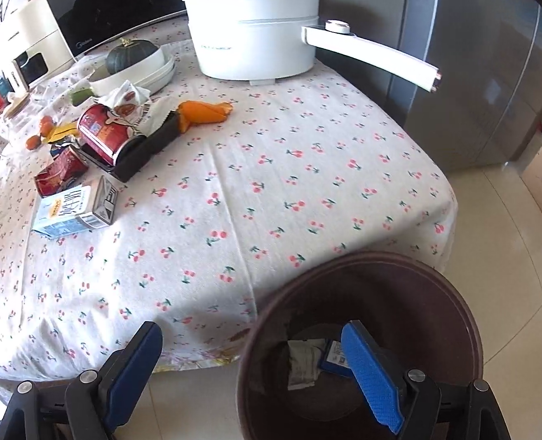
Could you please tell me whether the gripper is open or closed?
Open
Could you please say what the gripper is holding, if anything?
Nothing
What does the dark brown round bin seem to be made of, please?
Plastic
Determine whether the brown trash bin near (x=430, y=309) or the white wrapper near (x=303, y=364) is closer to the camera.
The brown trash bin near (x=430, y=309) and the white wrapper near (x=303, y=364) differ in depth, and the closer of them is the brown trash bin.
